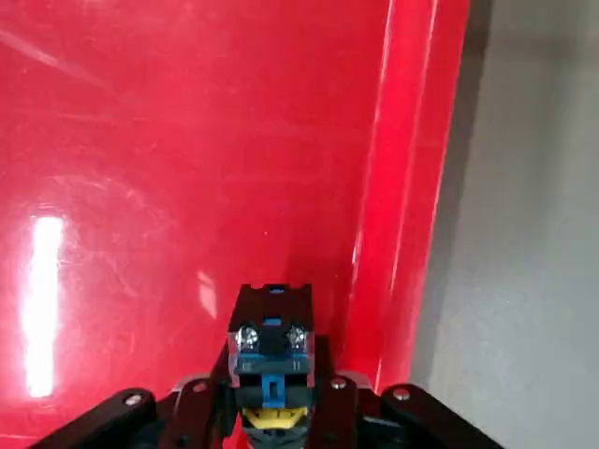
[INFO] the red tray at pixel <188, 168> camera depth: 17.0 cm
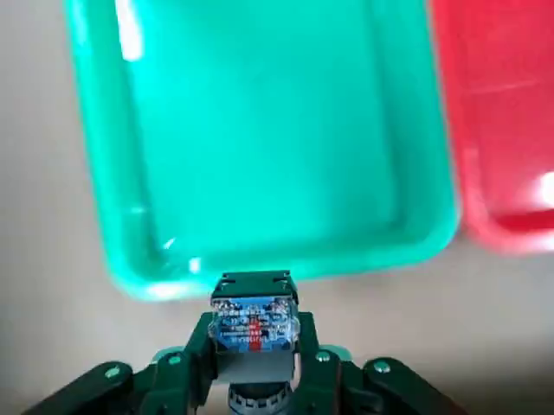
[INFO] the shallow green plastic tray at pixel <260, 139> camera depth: 27.3 cm
